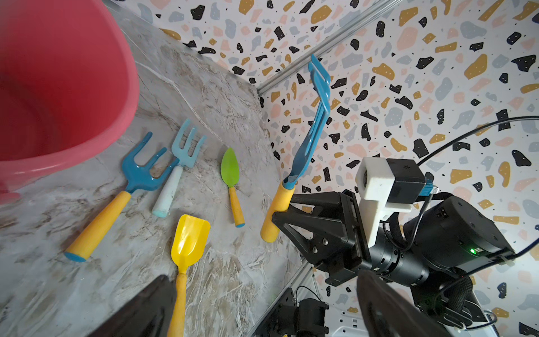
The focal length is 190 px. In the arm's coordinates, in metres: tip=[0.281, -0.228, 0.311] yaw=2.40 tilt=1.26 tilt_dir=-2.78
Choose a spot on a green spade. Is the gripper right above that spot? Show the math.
Green spade: pixel (229, 168)
Spot straight below the gripper: (81, 293)
Error right in the picture ≈ 0.210 m
Error up in the picture ≈ 0.285 m
Picture right, in the arm's axes = (cos(yaw), sin(yaw)) = (cos(2.40), sin(2.40)) = (-0.737, 0.675)
Picture up, in the arm's axes = (-sin(yaw), cos(yaw)) = (-0.675, -0.737)
Move = error right × picture right + error up × picture up = 0.210 × (-0.737, 0.675) + 0.285 × (-0.675, -0.737) = (-0.347, -0.068) m
Goal = tip + move = (0.281, -0.228) + (-0.347, -0.068) = (-0.066, -0.296) m
Length of the move = √((-0.347)² + (-0.068)²) = 0.354 m
Lined up (within 0.02 m)? 0.354 ≥ 0.02, so no
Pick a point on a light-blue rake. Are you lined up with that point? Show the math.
Light-blue rake: pixel (187, 146)
Spot straight below the gripper: (81, 293)
Error right in the picture ≈ 0.081 m
Error up in the picture ≈ 0.275 m
Picture right, in the arm's axes = (cos(yaw), sin(yaw)) = (cos(2.40), sin(2.40)) = (-0.737, 0.675)
Picture up, in the arm's axes = (-sin(yaw), cos(yaw)) = (-0.675, -0.737)
Move = error right × picture right + error up × picture up = 0.081 × (-0.737, 0.675) + 0.275 × (-0.675, -0.737) = (-0.245, -0.148) m
Goal = tip + move = (0.281, -0.228) + (-0.245, -0.148) = (0.036, -0.376) m
Length of the move = √((-0.245)² + (-0.148)²) = 0.286 m
Lined up (within 0.02 m)? 0.286 ≥ 0.02, so no
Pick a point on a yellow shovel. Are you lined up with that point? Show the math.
Yellow shovel: pixel (189, 239)
Spot straight below the gripper: (81, 293)
Error right in the picture ≈ 0.133 m
Error up in the picture ≈ 0.089 m
Picture right, in the arm's axes = (cos(yaw), sin(yaw)) = (cos(2.40), sin(2.40)) = (-0.737, 0.675)
Picture up, in the arm's axes = (-sin(yaw), cos(yaw)) = (-0.675, -0.737)
Move = error right × picture right + error up × picture up = 0.133 × (-0.737, 0.675) + 0.089 × (-0.675, -0.737) = (-0.158, 0.024) m
Goal = tip + move = (0.281, -0.228) + (-0.158, 0.024) = (0.123, -0.204) m
Length of the move = √((-0.158)² + 0.024²) = 0.160 m
Lined up (within 0.02 m)? 0.160 ≥ 0.02, so no
